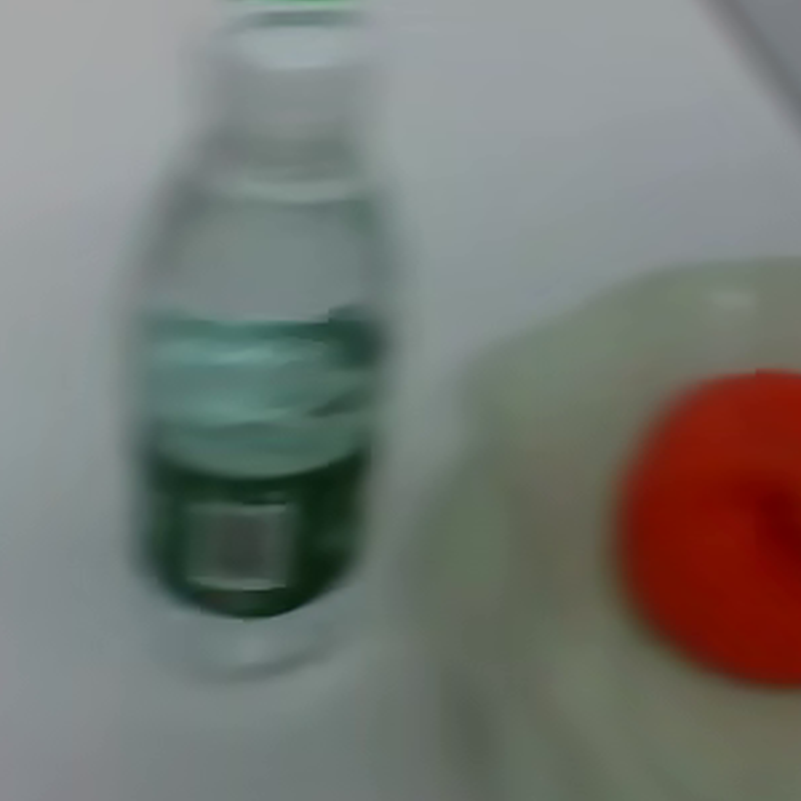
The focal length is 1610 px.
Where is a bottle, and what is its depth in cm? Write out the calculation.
Position in the image: (262, 329)
Opposite edges: (140, 318), (388, 330)
Span in the image = sqrt((388 - 140)**2 + (330 - 318)**2) = 248 px
Physical span ~ 5.1 cm
Distance = focal length * physical span / span in the image = 1610 * 5.1 / 248 = 33.1 cm
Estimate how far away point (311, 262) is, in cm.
31.8
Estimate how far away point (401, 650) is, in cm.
41.9
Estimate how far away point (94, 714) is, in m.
0.40
